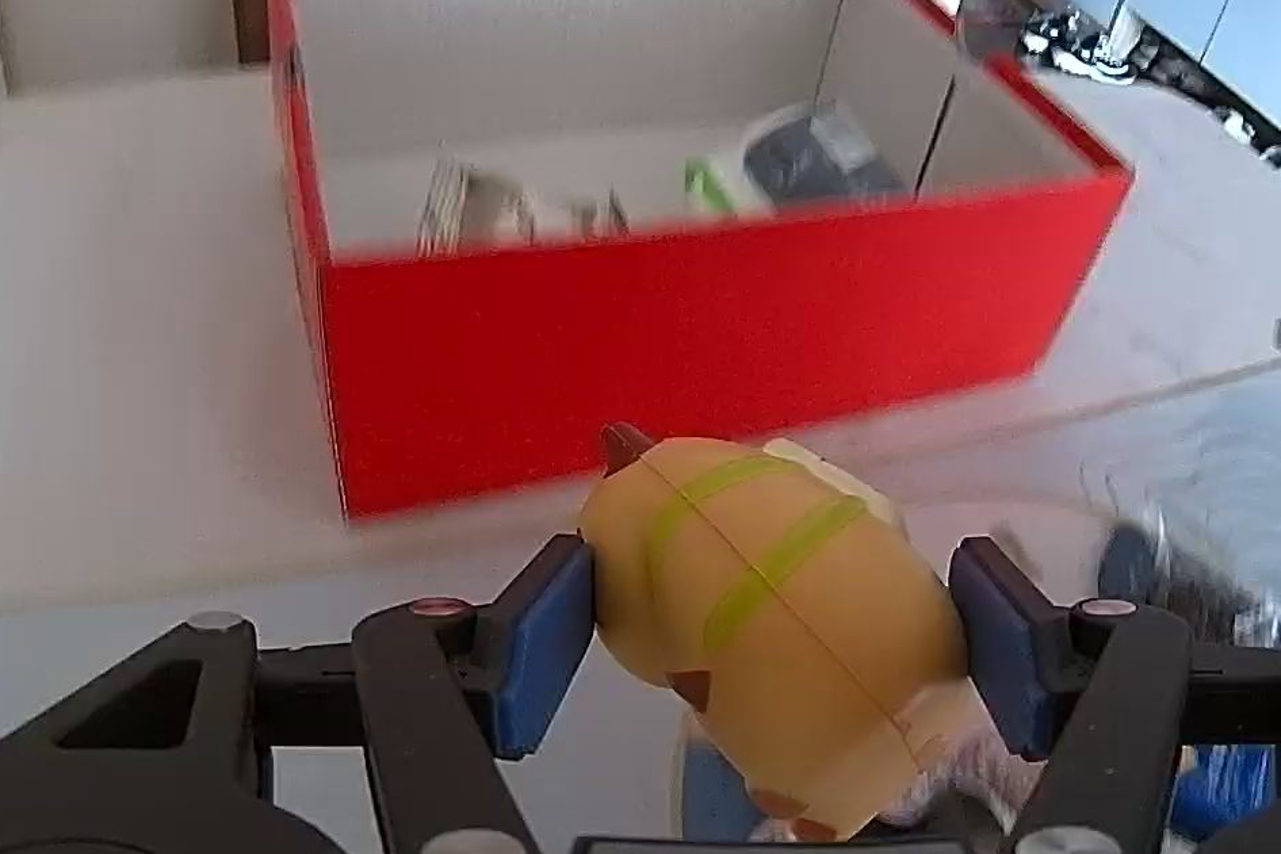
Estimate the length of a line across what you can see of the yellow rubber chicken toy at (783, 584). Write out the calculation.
Actual size ≈ 4.0 cm
Endpoints: (674, 689), (877, 495)
Size in the image = sqrt((877 - 674)^2 + (689 - 495)^2) = 281 px
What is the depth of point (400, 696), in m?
0.08
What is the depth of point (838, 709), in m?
0.12
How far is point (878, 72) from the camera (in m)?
0.48
